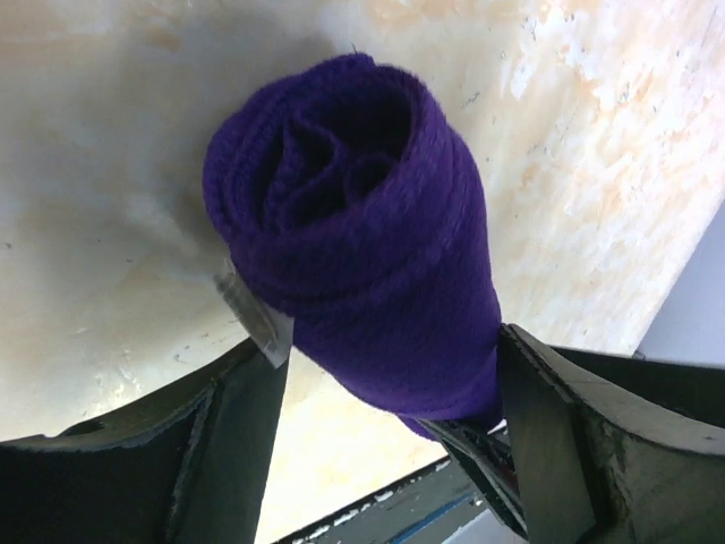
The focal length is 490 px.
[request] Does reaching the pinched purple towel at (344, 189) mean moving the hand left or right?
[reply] left
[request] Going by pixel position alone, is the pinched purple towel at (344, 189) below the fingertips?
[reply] no
